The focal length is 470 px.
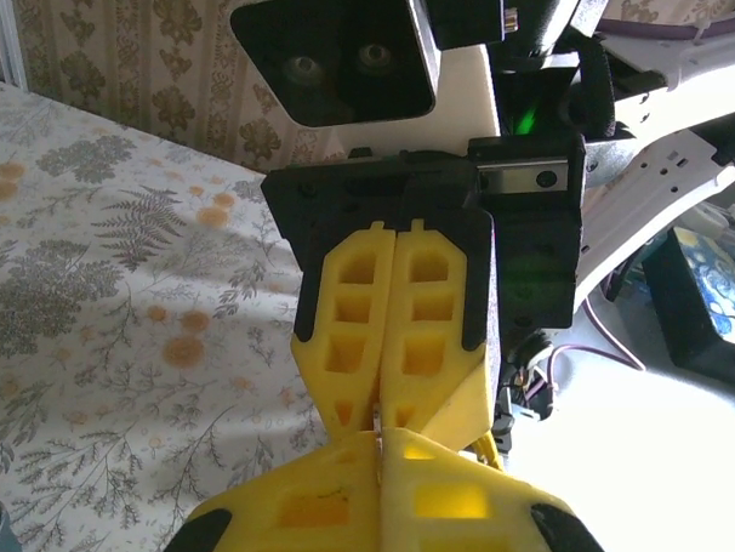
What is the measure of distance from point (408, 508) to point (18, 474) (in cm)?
41.9

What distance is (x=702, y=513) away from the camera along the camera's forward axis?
539mm

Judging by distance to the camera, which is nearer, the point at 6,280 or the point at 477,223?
the point at 477,223

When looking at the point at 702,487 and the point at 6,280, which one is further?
the point at 702,487

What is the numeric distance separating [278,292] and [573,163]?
467mm

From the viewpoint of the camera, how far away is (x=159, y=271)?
537 millimetres

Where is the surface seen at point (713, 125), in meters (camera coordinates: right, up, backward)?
(0.284, 0.123, -0.382)

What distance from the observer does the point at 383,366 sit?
0.375 ft

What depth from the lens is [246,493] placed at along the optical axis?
0.07 meters

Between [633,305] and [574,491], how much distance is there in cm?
42.5

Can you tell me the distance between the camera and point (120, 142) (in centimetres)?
67.7

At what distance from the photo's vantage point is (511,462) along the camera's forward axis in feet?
1.67

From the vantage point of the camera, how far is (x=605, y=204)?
430mm

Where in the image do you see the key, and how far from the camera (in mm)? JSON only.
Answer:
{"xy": [379, 417], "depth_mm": 111}

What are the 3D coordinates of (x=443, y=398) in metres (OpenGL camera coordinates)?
(0.017, -0.028, -0.107)

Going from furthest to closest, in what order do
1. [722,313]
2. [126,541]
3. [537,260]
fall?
[722,313]
[126,541]
[537,260]

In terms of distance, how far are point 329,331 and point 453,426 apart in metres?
0.04

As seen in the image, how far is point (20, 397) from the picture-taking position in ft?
1.30
